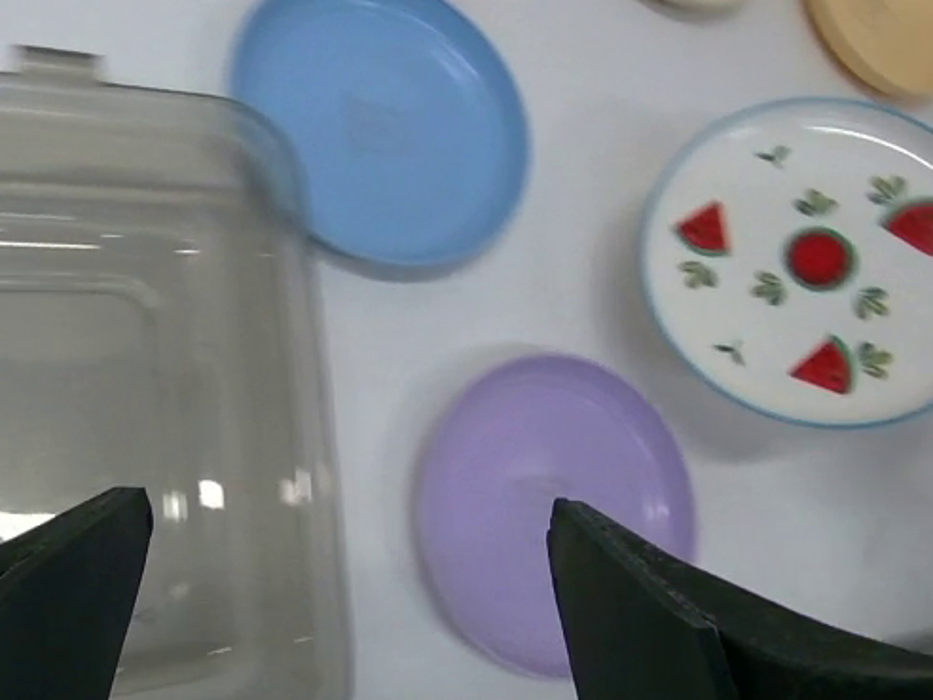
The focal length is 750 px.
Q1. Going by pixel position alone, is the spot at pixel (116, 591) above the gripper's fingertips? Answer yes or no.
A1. No.

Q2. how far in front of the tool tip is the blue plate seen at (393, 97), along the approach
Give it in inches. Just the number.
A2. 15.4

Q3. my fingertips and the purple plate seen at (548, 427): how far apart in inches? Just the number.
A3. 14.1

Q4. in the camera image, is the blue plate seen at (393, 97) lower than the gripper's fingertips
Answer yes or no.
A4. No.

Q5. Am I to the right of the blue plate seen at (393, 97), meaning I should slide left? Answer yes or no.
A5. No.

